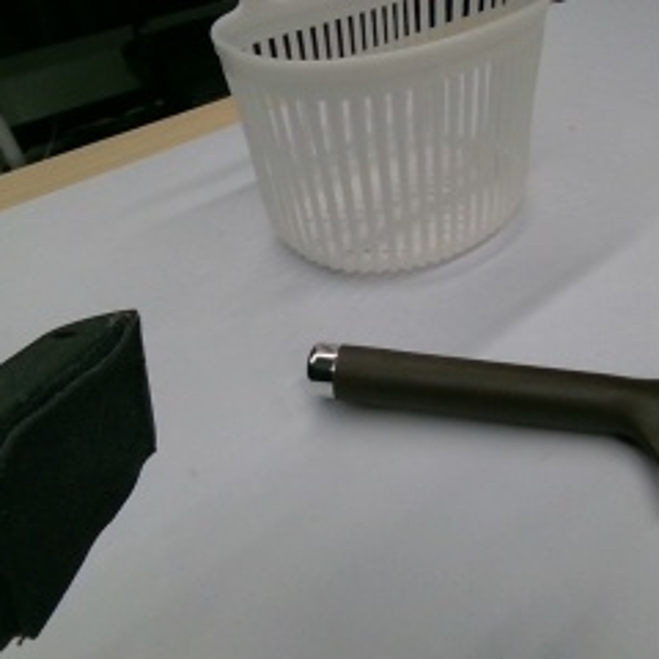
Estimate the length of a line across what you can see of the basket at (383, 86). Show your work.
Real size ≈ 11.6 cm
Edges: (245, 135), (528, 135)
Size in the image = 528 − 245 = 283 px
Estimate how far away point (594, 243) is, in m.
0.267
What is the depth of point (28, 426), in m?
0.064
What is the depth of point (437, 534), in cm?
16.9
